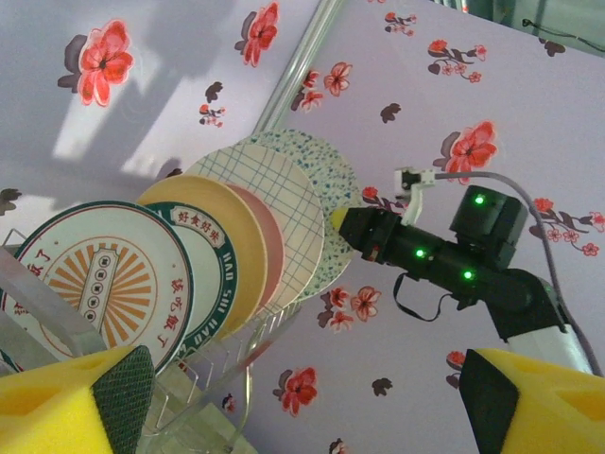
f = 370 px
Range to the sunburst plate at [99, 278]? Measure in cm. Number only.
34.5

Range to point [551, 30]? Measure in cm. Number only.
356.4

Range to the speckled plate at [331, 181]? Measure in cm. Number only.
52.1

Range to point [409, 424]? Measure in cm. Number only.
68.6

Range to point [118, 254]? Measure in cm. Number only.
35.0

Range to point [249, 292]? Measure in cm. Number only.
40.5

